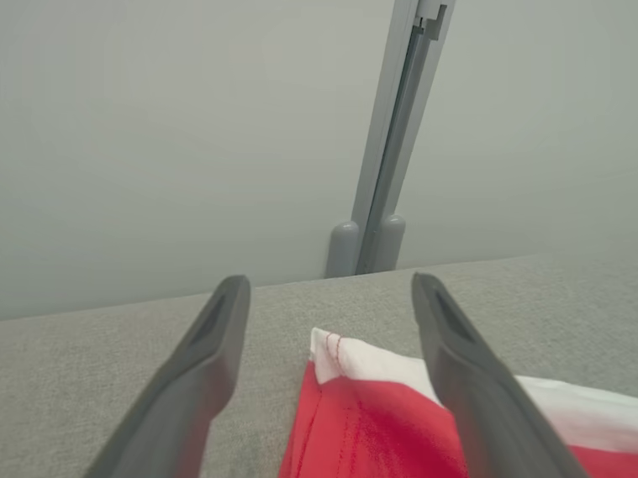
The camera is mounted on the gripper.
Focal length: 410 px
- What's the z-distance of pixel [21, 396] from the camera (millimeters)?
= 161
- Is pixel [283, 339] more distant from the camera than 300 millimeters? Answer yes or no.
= No.
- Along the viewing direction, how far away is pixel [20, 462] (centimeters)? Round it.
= 14
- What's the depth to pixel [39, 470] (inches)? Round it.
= 5
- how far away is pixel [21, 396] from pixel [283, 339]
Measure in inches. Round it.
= 4
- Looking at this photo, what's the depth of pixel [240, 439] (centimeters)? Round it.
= 16
